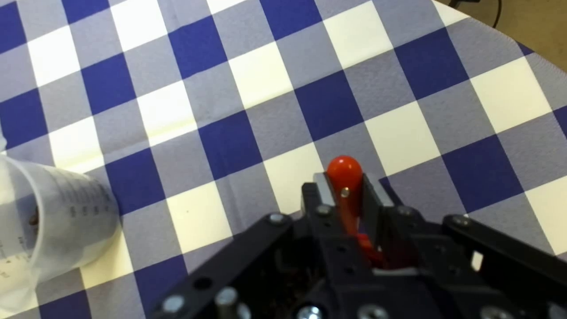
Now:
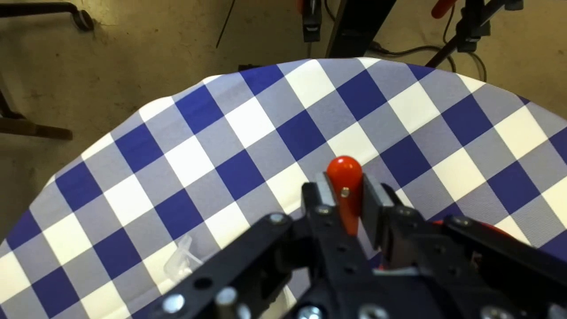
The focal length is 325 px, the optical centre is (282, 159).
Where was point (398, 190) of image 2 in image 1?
[310, 144]
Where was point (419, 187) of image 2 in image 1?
[341, 146]
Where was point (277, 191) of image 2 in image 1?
[151, 115]
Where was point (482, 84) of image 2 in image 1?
[463, 18]
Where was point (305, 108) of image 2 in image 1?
[214, 14]
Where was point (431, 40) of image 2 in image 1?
hidden
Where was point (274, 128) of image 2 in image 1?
[169, 33]
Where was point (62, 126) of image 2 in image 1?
hidden
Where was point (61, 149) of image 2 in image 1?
hidden
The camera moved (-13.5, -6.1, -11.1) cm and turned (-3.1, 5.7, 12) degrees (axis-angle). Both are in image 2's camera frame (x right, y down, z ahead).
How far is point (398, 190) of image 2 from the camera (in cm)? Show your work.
Same point in image 1: (310, 144)
Lens distortion: small
With the camera's turn undone = (310, 144) rotated by (3.1, -5.7, -12) degrees = (272, 124)
Shift in x = 272 − 398 = -126 px
Pixels from centre = 272 − 282 = -10 px
Depth = (focal length × move right − pixels from centre × move ahead) ÷ shift = (325 × (-13.5) − (-10) × (-11.1)) ÷ (-126) = (-4387.5 − 111) ÷ (-126) = -4498.5 ÷ (-126) = 35.7 cm
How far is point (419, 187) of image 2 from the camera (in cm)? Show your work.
Same point in image 1: (341, 146)
Lens distortion: small
With the camera's turn undone = (341, 146) rotated by (3.1, -5.7, -12) degrees = (303, 120)
Shift in x = 303 − 419 = -116 px
Pixels from centre = 303 − 282 = 21 px
Depth = (focal length × move right − pixels from centre × move ahead) ÷ shift = (325 × (-13.5) − 21 × (-11.1)) ÷ (-116) = (-4387.5 − (-233.1)) ÷ (-116) = -4154.4 ÷ (-116) = 35.8 cm
